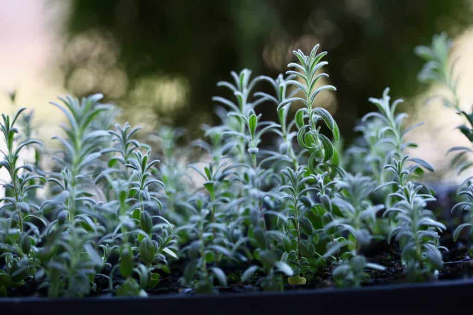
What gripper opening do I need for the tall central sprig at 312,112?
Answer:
0.023 meters
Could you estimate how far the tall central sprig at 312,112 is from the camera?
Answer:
0.261 meters
